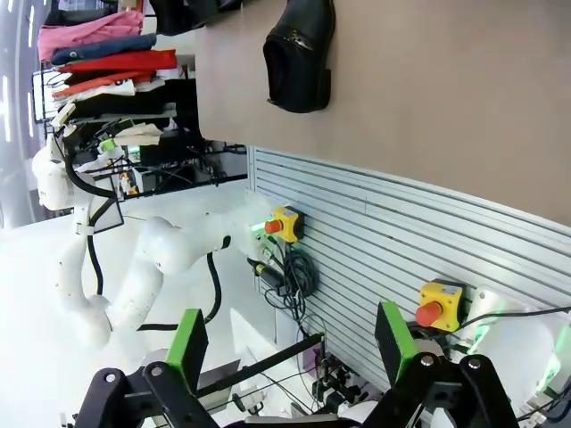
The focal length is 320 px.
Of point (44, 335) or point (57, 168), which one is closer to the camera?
point (57, 168)

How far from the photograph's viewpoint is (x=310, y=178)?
83.9cm

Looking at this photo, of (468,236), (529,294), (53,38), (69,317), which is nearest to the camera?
(529,294)

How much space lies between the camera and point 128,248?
107.7 centimetres

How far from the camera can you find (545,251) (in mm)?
391

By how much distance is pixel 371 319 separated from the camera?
0.764 m

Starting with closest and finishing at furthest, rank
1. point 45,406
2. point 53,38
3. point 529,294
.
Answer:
point 529,294 → point 45,406 → point 53,38

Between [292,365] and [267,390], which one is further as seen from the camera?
[267,390]

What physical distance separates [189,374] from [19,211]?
3.383 meters

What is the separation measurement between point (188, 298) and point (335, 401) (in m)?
0.751

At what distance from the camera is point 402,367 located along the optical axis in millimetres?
96

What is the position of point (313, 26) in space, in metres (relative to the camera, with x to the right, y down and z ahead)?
(0.044, -0.305, 0.450)

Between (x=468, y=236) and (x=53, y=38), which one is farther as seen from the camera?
(x=53, y=38)

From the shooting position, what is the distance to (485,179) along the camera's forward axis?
1.129ft

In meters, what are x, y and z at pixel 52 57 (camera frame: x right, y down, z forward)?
(-1.410, -0.977, 1.409)

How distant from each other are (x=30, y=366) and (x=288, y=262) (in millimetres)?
1147

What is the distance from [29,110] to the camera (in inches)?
89.37

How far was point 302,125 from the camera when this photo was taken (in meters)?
0.605

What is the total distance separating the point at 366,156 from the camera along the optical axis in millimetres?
498

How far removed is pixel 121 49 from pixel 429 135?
1.878m

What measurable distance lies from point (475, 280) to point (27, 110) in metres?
3.517

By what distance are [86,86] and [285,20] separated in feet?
5.398

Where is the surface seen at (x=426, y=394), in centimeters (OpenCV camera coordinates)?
(4.3, 5.4, 8.2)
